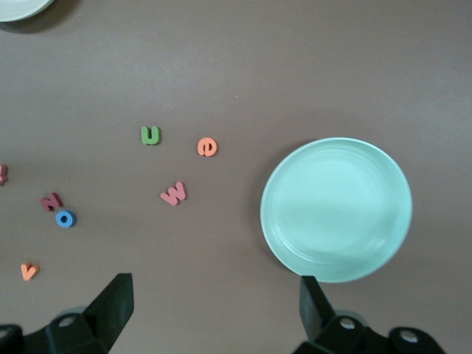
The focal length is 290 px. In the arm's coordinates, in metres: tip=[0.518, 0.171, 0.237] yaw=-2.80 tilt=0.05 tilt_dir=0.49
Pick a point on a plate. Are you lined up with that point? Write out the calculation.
Plate: at (336, 204)
Where the gripper would land: (237, 198)
Error right in the image ≈ 0.139 m
Error up in the image ≈ -0.008 m
Image right, in the arm's axes = (cos(yaw), sin(yaw)) = (cos(-2.80), sin(-2.80)) = (-0.942, -0.335)
Image up, in the arm's axes = (-sin(yaw), cos(yaw)) = (0.335, -0.942)
Move = error right × image right + error up × image up = 0.139 × (-0.942, -0.335) + (-0.008) × (0.335, -0.942) = (-0.134, -0.039) m
Target = tip + move = (0.518, 0.171) + (-0.134, -0.039) = (0.384, 0.132) m
Length of the move = √((-0.134)² + (-0.039)²) = 0.140 m
Lined up (within 0.02 m)? 0.140 ≥ 0.02, so no
